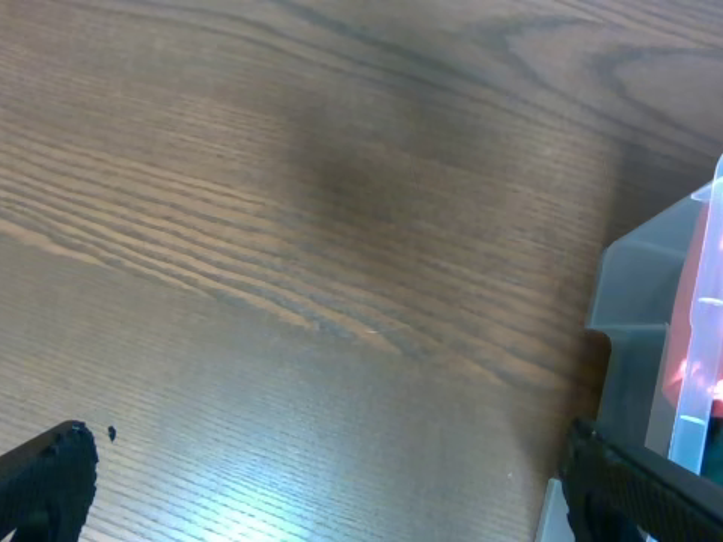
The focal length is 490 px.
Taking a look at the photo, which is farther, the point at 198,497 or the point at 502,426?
the point at 502,426

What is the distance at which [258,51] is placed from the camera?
14.83 inches

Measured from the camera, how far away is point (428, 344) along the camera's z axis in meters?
0.35

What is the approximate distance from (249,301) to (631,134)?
12.22 inches

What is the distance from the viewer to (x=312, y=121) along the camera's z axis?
1.212 feet

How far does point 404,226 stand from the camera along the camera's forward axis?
0.36m

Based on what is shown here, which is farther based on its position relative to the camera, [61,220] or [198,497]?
[61,220]

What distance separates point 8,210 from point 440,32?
1.176ft

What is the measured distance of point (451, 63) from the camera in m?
0.39

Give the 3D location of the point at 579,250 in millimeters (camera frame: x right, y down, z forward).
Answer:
(155, -15, 365)

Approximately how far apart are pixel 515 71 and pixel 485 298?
7.05 inches

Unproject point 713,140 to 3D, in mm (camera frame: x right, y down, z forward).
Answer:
(261, -97, 387)

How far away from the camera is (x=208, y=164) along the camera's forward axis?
1.174 feet

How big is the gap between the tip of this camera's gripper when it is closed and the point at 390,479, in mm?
257

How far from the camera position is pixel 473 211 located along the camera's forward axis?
365mm

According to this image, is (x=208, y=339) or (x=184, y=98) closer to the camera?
(x=208, y=339)

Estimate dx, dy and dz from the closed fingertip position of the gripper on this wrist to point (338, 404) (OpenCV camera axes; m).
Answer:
(-0.007, 0.057, 0.239)

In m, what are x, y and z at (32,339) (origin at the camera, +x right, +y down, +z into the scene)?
(-0.234, 0.049, 0.326)

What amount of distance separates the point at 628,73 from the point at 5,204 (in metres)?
0.48

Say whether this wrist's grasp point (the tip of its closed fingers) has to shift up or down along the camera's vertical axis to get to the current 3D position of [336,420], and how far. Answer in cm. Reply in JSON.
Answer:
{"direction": "down", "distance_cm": 6.8}

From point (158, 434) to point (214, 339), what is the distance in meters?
0.07

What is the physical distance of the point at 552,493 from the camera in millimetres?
328

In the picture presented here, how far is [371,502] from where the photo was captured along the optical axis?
1.063 feet

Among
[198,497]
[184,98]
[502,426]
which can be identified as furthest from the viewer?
[184,98]

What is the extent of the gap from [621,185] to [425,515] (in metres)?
0.27

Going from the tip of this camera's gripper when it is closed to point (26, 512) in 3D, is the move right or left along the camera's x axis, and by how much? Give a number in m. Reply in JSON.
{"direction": "left", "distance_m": 0.044}

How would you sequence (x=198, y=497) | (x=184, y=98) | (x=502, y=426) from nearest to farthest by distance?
1. (x=198, y=497)
2. (x=502, y=426)
3. (x=184, y=98)
